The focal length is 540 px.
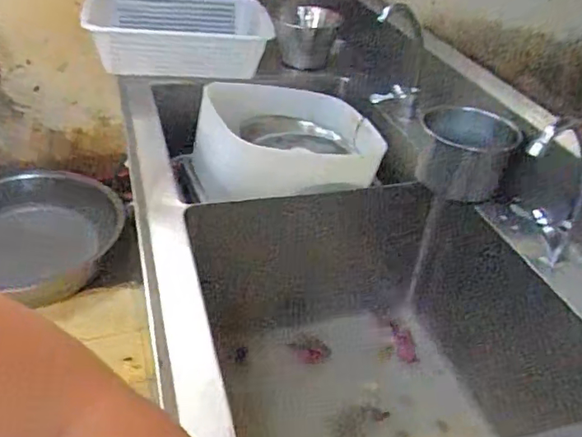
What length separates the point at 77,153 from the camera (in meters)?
2.160

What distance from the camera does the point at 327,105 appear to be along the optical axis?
1.297 metres

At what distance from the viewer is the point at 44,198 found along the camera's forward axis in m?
2.148

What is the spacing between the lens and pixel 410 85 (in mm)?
1217

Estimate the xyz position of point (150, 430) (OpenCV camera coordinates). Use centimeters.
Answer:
(-6.6, 9.9, 25.5)

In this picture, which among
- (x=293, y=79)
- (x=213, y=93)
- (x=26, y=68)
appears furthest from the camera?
(x=26, y=68)

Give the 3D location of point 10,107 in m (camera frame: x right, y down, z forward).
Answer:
(-1.059, -0.418, 2.046)

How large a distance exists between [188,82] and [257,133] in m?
0.199

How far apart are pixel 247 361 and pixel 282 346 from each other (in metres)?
0.077

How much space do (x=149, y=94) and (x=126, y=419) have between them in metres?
1.062

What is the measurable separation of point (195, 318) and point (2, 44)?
156.8 centimetres

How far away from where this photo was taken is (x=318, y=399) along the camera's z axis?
3.542 ft

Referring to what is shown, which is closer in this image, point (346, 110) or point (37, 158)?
point (346, 110)

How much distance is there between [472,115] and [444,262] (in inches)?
11.42

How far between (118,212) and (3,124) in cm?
54.0

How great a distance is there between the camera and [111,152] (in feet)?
6.994

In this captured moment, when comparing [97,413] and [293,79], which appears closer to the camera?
[97,413]

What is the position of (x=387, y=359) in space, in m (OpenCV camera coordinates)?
(0.191, 0.278, 1.075)

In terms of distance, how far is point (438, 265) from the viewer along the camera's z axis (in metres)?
1.066

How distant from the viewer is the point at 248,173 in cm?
122.8

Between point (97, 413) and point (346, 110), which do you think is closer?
point (97, 413)

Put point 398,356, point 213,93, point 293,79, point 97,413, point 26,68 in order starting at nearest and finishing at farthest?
point 97,413 → point 398,356 → point 213,93 → point 293,79 → point 26,68

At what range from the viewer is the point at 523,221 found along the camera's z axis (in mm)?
891
